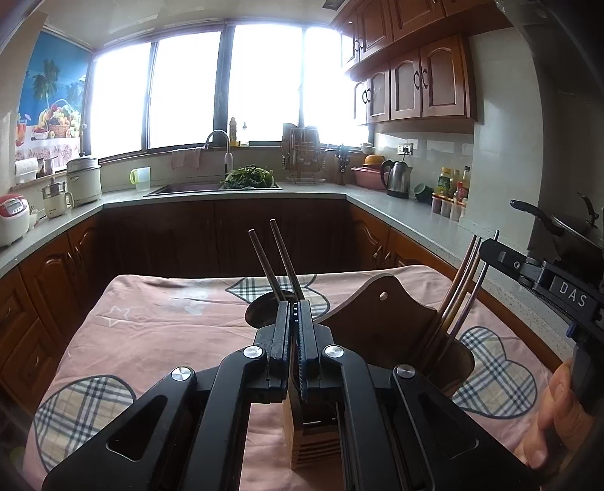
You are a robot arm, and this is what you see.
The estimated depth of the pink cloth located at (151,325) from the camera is 32.3 cm.
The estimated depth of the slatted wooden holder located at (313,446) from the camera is 11.8 cm.
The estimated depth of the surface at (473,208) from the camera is 71.0 cm.
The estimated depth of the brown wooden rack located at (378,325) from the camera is 15.9 cm.
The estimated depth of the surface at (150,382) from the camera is 22.4 cm.
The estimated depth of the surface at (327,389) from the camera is 6.5 cm.
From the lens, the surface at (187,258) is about 123.8 cm away.
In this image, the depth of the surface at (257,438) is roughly 18.2 cm.
